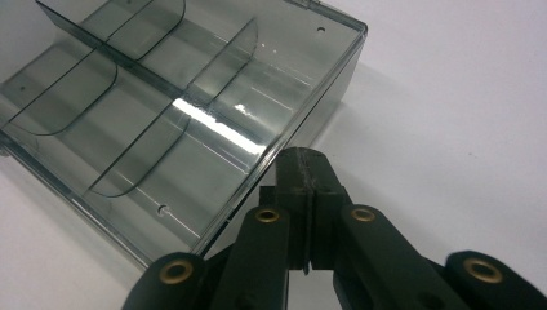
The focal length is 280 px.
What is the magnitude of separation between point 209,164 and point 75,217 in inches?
2.85

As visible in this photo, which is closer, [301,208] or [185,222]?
[301,208]

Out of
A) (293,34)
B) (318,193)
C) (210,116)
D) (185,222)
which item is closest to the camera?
(318,193)

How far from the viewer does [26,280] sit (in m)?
0.130

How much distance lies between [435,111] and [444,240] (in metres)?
0.071

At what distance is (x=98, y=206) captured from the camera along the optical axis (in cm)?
14.3

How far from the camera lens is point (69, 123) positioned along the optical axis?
164 millimetres

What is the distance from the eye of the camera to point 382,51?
176mm

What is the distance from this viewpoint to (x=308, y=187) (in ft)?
0.258

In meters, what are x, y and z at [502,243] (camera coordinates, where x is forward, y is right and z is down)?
(0.128, 0.106, 0.041)

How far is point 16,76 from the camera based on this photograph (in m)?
0.180

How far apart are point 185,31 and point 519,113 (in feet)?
0.683

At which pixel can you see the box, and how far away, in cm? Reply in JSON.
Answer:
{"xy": [194, 122], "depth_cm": 16.1}

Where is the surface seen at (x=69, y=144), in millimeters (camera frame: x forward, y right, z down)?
(159, -116, -6)

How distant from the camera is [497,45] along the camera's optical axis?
17.4cm

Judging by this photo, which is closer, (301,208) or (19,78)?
(301,208)

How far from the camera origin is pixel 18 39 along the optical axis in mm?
193

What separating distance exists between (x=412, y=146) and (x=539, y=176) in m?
0.062
